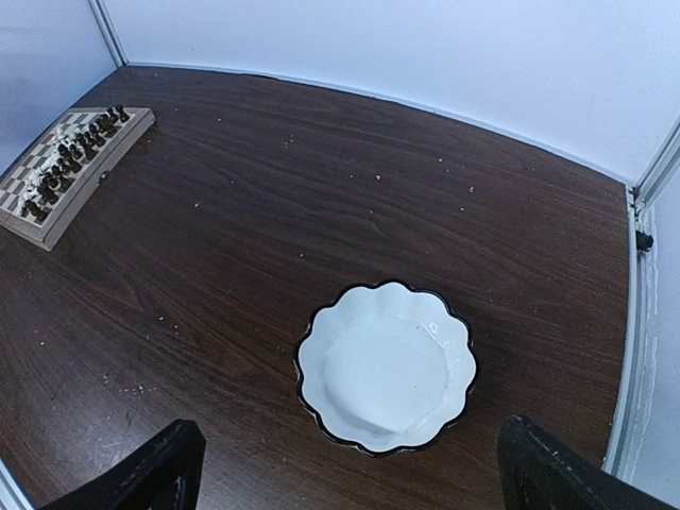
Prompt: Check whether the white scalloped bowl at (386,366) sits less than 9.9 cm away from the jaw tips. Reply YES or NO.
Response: NO.

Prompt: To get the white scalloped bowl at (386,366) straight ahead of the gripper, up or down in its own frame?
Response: Down.

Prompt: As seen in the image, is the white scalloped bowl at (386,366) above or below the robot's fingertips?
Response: Above.

